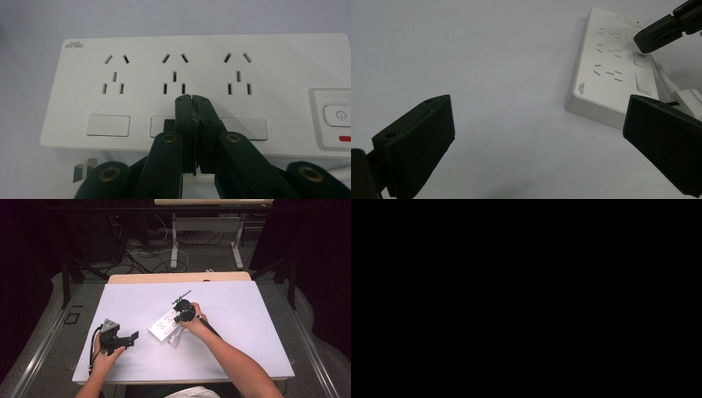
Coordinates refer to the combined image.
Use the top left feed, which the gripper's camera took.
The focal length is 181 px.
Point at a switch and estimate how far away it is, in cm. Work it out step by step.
Position in the image: (337, 113)
Edge pixels: (337, 104), (337, 126)
Apparent size = 126 - 104 = 22 px
True size ~ 1.3 cm
Depth = focal length * true size / apparent size = 181 * 1.3 / 22 = 10.7 cm
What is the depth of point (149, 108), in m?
0.122
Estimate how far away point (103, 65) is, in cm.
13.5
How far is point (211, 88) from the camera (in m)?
0.123
